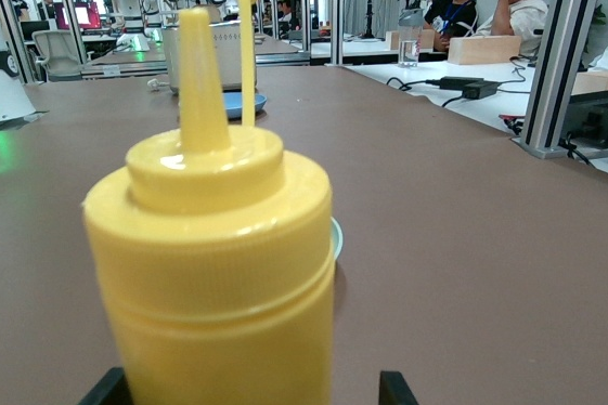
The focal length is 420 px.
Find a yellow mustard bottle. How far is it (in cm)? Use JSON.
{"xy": [209, 231], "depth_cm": 8.4}
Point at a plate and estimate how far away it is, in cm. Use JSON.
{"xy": [233, 98], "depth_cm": 99.7}
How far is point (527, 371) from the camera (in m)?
0.256
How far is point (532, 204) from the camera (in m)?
0.471
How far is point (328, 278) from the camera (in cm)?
10.8
